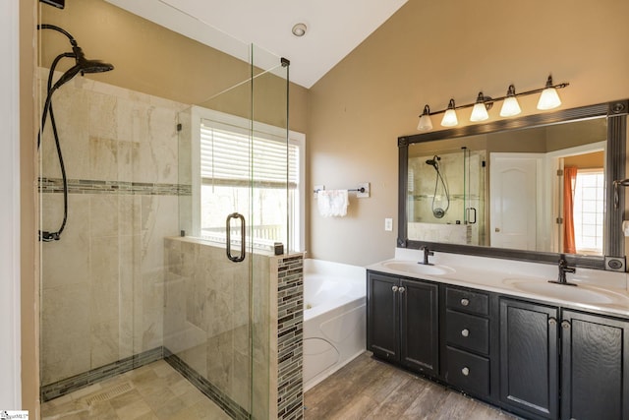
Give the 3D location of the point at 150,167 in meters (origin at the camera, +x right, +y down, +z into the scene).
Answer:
(-1.28, -0.33, 2.21)

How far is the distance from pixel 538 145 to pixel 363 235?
1.65m

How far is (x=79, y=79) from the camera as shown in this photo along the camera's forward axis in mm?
1833

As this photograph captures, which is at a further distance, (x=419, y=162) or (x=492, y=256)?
(x=419, y=162)

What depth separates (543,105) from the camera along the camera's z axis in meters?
1.91

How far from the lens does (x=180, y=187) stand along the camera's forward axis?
233 centimetres

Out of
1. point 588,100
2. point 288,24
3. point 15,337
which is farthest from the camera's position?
point 288,24

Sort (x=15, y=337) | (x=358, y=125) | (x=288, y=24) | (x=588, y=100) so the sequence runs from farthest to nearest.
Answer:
(x=358, y=125)
(x=288, y=24)
(x=588, y=100)
(x=15, y=337)

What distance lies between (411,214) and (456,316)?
3.27 ft

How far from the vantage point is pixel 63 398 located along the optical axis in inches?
70.6

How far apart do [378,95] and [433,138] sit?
2.44 ft

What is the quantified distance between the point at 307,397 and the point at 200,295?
1.04 m

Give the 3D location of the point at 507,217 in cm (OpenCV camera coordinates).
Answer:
(149, 6, 218)

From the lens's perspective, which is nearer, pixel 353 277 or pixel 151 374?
pixel 151 374

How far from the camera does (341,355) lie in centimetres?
235

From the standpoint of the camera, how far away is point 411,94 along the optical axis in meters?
2.63

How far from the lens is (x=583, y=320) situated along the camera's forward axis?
151 centimetres

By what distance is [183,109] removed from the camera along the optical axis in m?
2.29

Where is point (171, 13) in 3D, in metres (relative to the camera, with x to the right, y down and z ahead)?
(-1.03, -1.41, 2.02)

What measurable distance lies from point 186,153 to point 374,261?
2.04 meters

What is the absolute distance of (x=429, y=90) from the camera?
252 cm

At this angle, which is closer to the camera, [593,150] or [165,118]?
[593,150]

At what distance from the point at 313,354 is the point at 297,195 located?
6.02 feet
